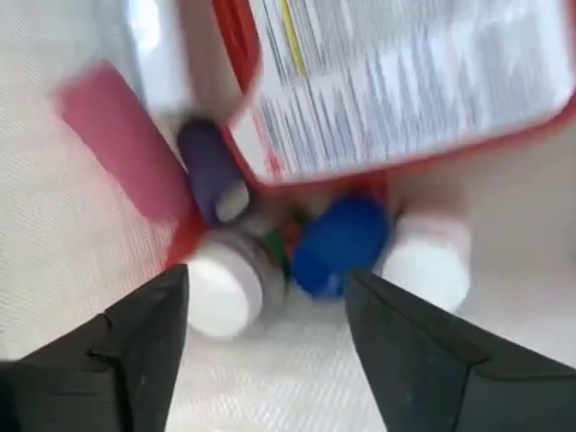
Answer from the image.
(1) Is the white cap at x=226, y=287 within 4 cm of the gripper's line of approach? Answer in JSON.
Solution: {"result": false}
